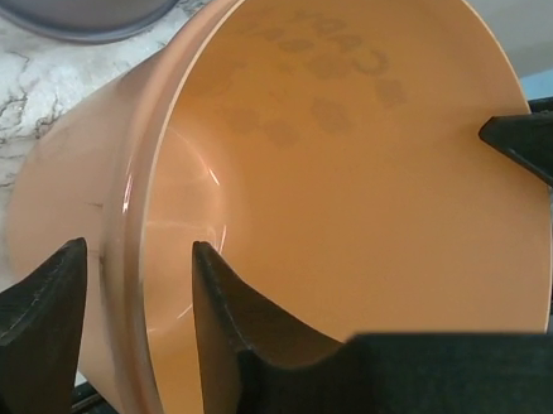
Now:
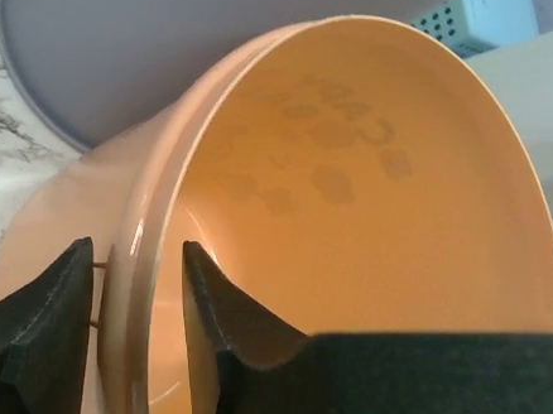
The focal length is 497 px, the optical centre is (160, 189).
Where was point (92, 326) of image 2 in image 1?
moved
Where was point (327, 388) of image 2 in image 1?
on the gripper
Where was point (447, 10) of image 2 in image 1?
out of view
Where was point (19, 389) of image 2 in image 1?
on the gripper
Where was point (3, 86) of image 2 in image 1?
out of view
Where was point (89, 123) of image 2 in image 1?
out of view
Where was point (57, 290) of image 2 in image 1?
on the gripper
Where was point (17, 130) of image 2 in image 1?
out of view
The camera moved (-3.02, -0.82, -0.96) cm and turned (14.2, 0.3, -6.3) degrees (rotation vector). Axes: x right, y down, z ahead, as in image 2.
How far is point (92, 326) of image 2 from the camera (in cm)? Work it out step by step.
Same point in image 1: it moved, so can't triangulate
Estimated depth ≈ 13.4 cm
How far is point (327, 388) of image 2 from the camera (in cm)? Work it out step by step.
Same point in image 1: it moves with the camera, so can't triangulate
Estimated depth ≈ 3.2 cm
